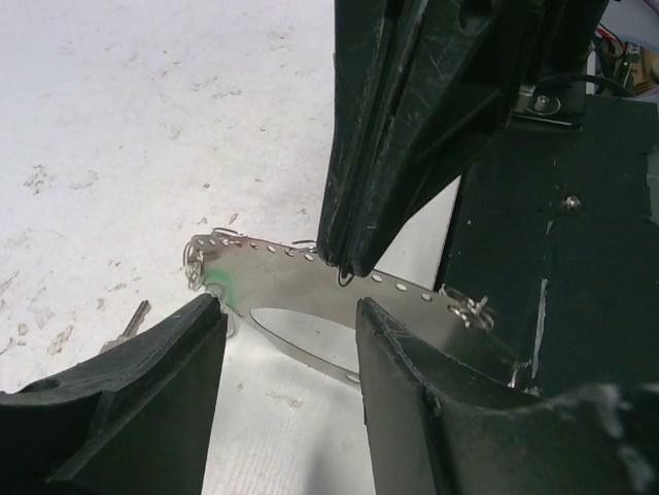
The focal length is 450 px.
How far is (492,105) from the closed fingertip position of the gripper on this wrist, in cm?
10.1

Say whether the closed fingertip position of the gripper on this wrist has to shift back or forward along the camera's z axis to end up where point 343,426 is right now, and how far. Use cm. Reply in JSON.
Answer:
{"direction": "forward", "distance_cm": 10.3}

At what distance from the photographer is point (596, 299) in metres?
0.289

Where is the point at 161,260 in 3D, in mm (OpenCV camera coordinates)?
(-125, 10, 323)

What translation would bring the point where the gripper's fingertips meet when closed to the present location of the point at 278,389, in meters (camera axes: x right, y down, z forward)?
(-0.016, 0.066, 0.116)

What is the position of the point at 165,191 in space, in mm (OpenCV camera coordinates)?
(-136, -47, 362)

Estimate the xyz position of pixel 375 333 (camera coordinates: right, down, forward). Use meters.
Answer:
(0.011, 0.021, 0.108)

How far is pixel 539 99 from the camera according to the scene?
15.52 inches

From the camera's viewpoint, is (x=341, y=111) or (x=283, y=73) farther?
(x=283, y=73)

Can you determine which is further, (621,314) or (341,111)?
(621,314)

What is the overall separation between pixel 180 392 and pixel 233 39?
1.578 ft

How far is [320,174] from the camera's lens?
365mm

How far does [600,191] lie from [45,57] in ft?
1.905

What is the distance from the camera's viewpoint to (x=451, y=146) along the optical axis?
168mm

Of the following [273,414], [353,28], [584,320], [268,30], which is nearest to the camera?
[353,28]

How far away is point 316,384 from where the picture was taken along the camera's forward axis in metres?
0.266

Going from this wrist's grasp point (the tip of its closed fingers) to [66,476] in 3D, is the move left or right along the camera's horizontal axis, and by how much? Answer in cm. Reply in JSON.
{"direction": "left", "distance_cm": 2.0}

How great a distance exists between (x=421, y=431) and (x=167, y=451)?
0.054 m

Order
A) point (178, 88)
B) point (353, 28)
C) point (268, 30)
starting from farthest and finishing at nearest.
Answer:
point (268, 30) > point (178, 88) > point (353, 28)

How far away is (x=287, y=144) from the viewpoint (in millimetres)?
387

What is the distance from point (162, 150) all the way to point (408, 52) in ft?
1.048

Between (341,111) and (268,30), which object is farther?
(268,30)

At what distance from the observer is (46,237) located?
340 mm

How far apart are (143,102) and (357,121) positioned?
373 millimetres

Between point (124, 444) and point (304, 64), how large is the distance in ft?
1.461

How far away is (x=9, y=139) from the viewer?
0.415 meters

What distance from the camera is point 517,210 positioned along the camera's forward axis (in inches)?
13.06
